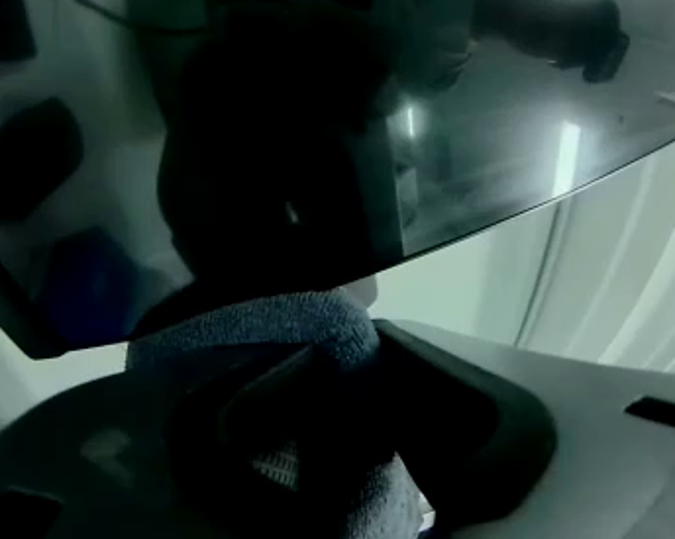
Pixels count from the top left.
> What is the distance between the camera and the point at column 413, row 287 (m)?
0.80 m
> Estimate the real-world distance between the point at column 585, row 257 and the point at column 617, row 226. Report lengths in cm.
18 cm
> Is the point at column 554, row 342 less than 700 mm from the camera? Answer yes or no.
no
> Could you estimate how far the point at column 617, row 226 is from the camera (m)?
0.67 m
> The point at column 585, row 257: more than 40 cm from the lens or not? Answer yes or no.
yes
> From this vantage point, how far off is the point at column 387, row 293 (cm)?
78 cm
